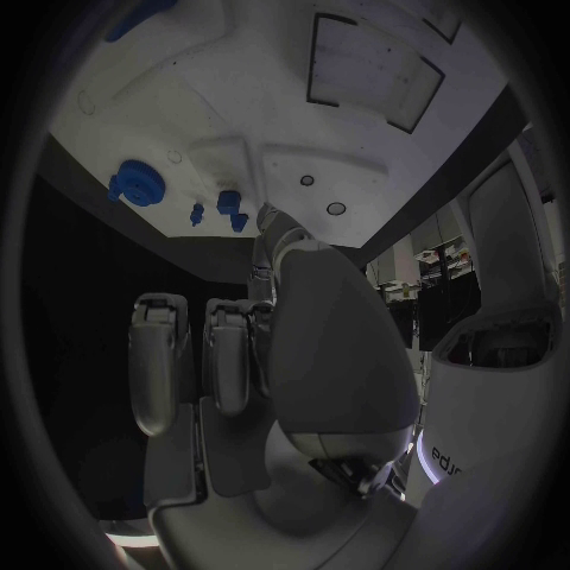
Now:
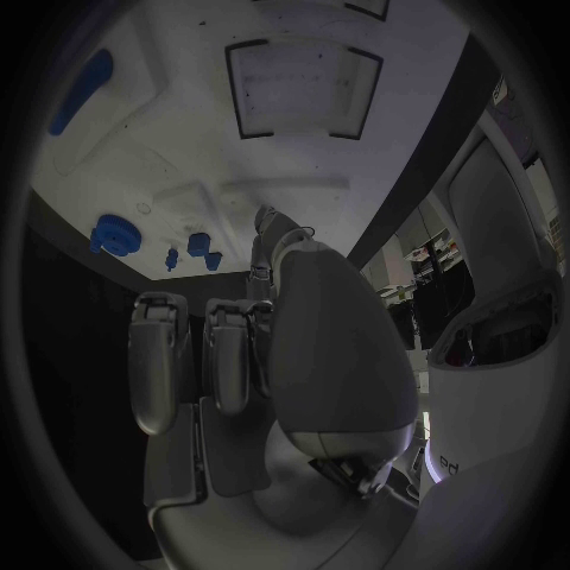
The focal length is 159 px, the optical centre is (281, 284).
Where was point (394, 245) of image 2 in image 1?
[406, 243]
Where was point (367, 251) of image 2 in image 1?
[387, 240]
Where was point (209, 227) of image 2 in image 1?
[243, 186]
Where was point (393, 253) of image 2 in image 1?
[403, 251]
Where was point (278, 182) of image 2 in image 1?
[324, 153]
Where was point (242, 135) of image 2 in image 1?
[309, 98]
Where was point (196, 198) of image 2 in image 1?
[237, 153]
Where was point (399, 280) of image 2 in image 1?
[405, 278]
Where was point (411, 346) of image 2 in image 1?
[410, 345]
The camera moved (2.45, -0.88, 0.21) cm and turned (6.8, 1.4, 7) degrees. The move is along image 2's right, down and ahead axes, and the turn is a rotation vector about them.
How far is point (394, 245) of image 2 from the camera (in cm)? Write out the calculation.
In image 1: (406, 243)
Lens distortion: too large to triangulate
Depth ≈ 139.9 cm
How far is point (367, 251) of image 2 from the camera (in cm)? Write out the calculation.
In image 1: (387, 240)
Lens distortion: too large to triangulate
Depth ≈ 24.4 cm
